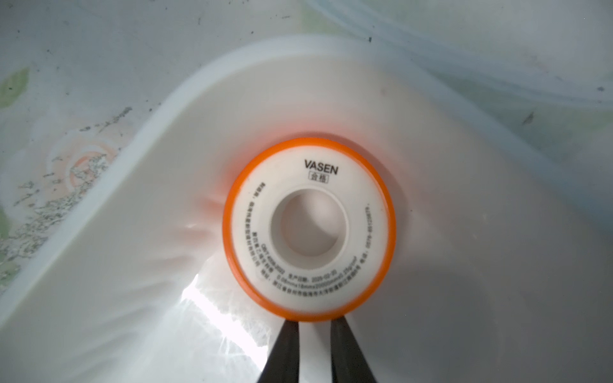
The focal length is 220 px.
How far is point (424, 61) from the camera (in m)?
0.13
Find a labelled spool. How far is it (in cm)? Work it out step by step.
Location: (324, 182)
Edge pixels: (222, 229), (395, 229)
Size in pixels = 395 - 222 = 173 px
True size ~ 7.8 cm
Depth = focal length * true size / size in pixels = 220 * 7.8 / 173 = 9.9 cm
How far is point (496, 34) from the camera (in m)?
0.13
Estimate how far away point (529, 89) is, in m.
0.12
